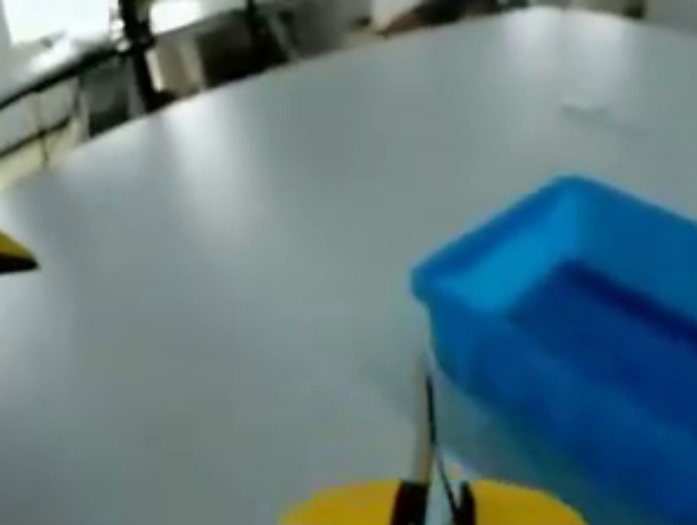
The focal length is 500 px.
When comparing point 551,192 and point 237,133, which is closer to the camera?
point 551,192

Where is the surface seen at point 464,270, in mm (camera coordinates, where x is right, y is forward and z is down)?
(52, 220, 4)

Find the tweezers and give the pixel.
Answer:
(424, 445)

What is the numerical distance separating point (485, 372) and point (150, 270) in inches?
9.68

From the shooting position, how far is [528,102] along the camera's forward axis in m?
0.494

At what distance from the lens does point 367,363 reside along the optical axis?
0.242 m

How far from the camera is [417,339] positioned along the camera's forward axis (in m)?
0.249

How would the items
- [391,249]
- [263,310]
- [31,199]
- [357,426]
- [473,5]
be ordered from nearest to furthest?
[357,426] < [263,310] < [391,249] < [31,199] < [473,5]

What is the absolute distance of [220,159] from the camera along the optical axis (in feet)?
1.572

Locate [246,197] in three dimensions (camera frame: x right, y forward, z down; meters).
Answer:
(-0.084, 0.404, -0.052)

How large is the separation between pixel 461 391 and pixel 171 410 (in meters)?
0.142

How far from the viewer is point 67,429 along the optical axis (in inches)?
9.04

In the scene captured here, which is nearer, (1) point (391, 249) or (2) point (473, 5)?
(1) point (391, 249)

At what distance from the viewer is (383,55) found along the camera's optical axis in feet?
2.381

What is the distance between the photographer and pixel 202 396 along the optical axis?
239 mm

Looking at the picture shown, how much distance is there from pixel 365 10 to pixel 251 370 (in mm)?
4429

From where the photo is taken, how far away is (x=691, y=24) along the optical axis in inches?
71.47

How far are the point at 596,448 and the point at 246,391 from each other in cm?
16.0
